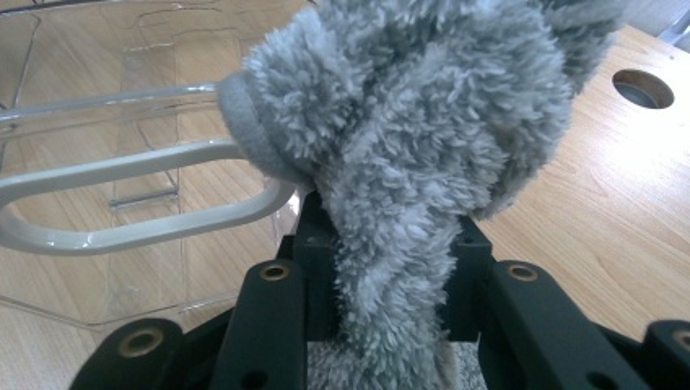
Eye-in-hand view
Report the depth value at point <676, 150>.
271 millimetres

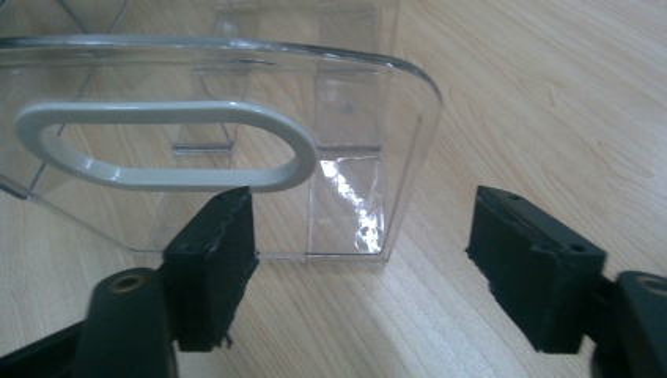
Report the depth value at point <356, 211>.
211 millimetres

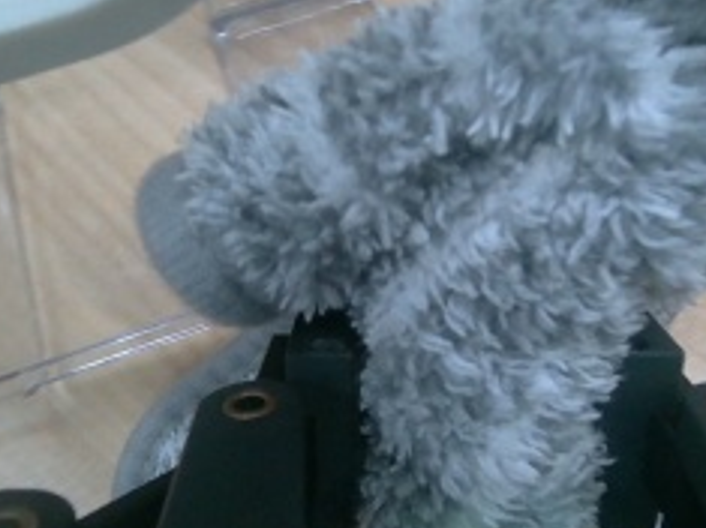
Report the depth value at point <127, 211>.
155 millimetres

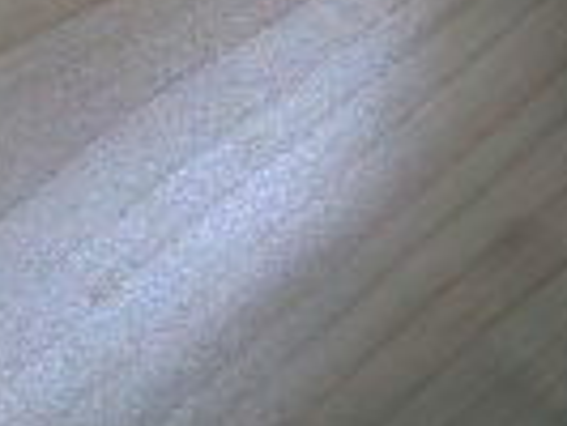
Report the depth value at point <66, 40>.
114 millimetres

